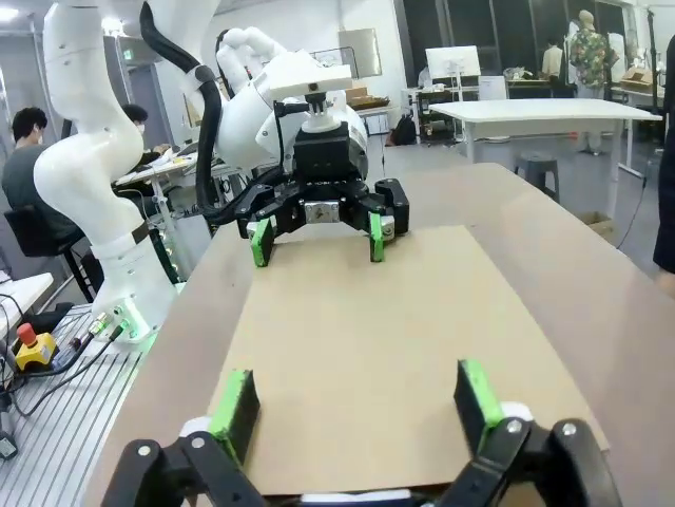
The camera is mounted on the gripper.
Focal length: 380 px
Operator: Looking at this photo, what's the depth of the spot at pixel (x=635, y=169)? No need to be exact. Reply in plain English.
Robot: The spot at pixel (x=635, y=169) is at a depth of 285 cm.
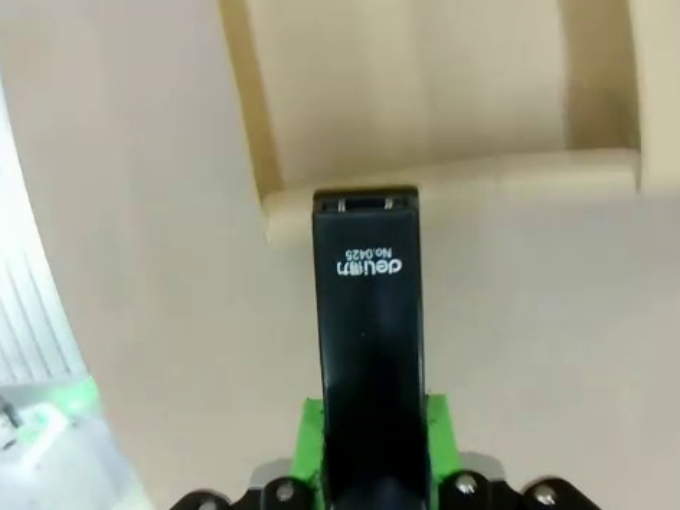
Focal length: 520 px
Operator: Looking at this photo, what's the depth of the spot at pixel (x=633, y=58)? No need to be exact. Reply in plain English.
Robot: The spot at pixel (x=633, y=58) is at a depth of 20 cm.
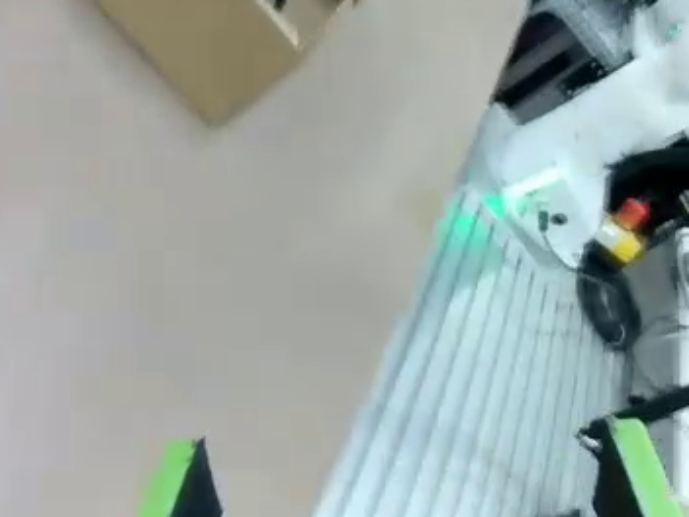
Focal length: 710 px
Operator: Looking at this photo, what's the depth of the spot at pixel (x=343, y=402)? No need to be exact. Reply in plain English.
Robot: The spot at pixel (x=343, y=402) is at a depth of 41 cm.
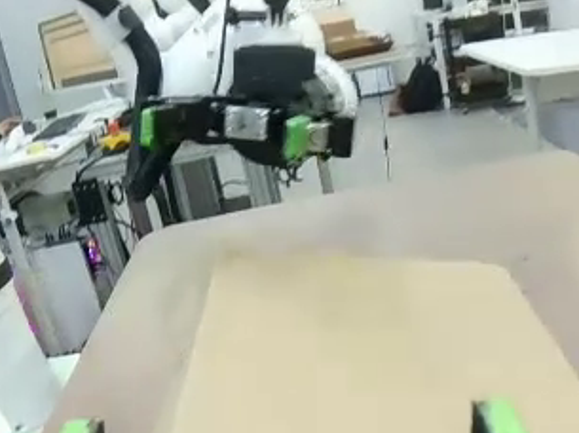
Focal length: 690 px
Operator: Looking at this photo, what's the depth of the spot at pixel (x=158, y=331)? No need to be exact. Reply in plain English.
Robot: The spot at pixel (x=158, y=331) is at a depth of 64 cm.
